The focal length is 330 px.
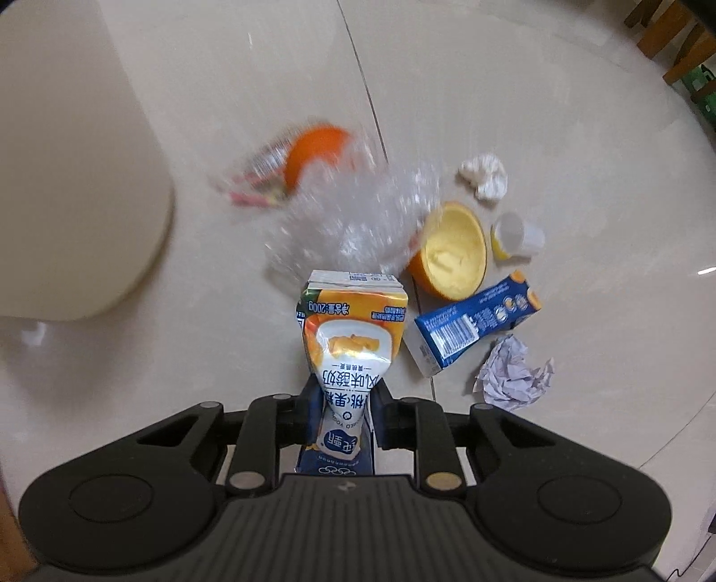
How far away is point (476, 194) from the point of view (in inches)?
11.73

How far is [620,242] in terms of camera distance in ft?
1.028

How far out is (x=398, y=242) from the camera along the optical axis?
204 mm

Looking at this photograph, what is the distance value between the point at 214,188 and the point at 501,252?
0.912 ft

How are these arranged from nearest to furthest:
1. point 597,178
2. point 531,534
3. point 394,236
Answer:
point 531,534
point 394,236
point 597,178

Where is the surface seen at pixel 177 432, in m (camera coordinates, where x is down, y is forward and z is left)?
(0.033, 0.079, 0.047)

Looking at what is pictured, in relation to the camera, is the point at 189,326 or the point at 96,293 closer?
the point at 96,293

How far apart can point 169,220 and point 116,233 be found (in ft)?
0.275

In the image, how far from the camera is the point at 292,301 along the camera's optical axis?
28.0cm

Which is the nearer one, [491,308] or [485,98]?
[491,308]

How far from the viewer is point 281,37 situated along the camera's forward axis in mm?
318

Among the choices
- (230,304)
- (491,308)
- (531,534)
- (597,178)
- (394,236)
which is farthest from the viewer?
(597,178)

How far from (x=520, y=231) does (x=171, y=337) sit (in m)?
0.327

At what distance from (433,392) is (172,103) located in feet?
1.376

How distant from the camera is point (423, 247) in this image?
0.779ft

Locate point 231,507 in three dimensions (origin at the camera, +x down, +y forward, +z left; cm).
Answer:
(3.5, 4.9, 2.0)

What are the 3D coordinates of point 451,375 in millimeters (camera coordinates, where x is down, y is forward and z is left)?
(55, 275, -91)

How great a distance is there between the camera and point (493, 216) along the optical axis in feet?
0.992

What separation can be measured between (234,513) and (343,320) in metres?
0.085

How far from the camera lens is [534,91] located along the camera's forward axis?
0.338m

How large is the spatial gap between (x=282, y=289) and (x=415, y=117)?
9.13 inches

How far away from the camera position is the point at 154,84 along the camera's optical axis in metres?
0.297

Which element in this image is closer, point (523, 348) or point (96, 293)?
point (96, 293)
